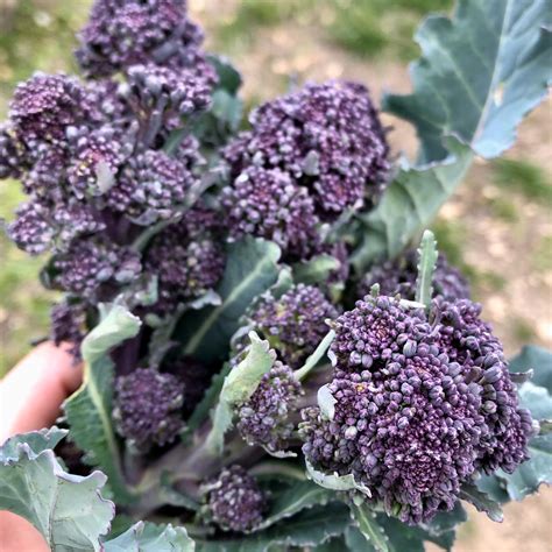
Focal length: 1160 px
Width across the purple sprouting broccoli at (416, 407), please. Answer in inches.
2.2 inches.

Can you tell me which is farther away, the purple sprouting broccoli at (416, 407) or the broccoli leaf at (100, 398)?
The broccoli leaf.

